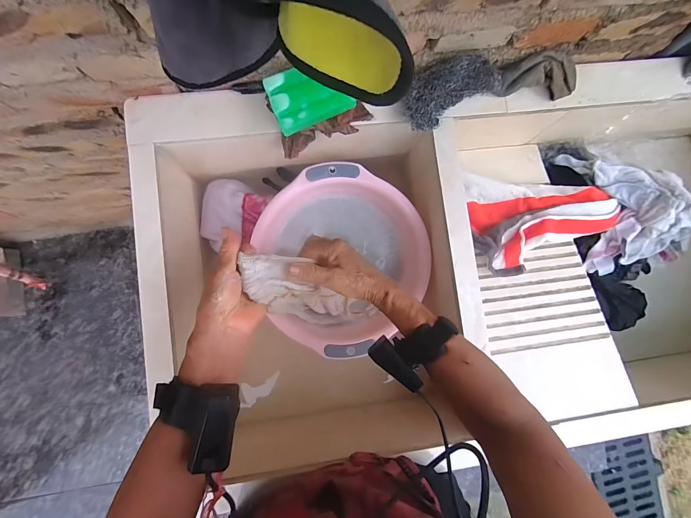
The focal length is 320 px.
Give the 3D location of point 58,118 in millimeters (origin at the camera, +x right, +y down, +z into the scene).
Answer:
(-416, -204, 464)

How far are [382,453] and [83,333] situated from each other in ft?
3.435

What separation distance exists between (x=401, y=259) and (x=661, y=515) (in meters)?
2.319

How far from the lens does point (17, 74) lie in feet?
1.199

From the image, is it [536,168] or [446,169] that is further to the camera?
[536,168]

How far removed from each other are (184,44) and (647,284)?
1.005 meters

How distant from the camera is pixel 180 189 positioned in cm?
50.0

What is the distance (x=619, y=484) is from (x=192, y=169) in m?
2.308

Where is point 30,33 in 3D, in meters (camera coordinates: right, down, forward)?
(-0.316, -0.226, 0.320)

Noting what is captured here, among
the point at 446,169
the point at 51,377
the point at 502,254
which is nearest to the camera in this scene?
the point at 446,169

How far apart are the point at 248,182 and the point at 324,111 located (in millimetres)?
241

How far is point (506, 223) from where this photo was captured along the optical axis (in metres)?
0.538

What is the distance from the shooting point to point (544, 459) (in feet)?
0.871

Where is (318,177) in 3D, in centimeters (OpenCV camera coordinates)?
(-4.3, -13.1, 51.5)

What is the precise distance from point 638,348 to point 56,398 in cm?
163.3

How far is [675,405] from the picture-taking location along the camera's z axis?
0.595 meters

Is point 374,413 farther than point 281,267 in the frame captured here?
Yes

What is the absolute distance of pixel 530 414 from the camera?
299 millimetres

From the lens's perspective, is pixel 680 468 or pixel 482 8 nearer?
pixel 482 8

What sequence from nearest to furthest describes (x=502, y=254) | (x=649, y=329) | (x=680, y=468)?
(x=502, y=254) < (x=649, y=329) < (x=680, y=468)

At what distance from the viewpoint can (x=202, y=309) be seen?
0.309 metres

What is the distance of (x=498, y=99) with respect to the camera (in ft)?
1.599

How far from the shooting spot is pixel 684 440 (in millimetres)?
1819
